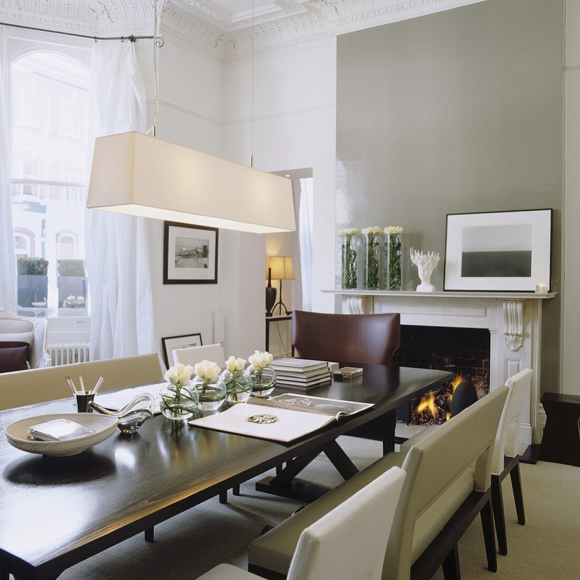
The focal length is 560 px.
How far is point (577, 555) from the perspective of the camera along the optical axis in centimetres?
239

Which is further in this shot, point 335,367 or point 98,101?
point 98,101

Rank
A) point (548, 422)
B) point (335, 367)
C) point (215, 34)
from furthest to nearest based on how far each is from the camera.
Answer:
1. point (215, 34)
2. point (548, 422)
3. point (335, 367)

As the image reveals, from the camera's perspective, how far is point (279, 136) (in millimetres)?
5336

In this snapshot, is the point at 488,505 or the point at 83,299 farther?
the point at 83,299

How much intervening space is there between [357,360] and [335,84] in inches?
106

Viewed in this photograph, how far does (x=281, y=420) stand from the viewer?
1.85m

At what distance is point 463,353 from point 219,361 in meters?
2.20

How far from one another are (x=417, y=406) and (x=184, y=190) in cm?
316

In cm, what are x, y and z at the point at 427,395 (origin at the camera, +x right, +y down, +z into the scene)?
(112, 86, 454)

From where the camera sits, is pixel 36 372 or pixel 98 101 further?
pixel 98 101

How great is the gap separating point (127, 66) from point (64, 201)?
1271 mm

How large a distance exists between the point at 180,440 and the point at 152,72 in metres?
3.95

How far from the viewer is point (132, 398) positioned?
6.82 ft

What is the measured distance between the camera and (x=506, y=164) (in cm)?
417

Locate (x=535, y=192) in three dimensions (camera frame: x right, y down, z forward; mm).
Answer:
(1782, -707, 4051)

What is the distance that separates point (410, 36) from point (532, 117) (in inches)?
49.0

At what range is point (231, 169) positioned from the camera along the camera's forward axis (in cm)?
226

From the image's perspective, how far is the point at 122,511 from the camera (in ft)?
3.80

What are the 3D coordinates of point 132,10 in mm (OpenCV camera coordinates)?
(-1350, -2393, 4797)

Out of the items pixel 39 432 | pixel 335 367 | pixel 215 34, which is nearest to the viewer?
pixel 39 432

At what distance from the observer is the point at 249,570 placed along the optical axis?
1.51m

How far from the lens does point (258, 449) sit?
5.13ft
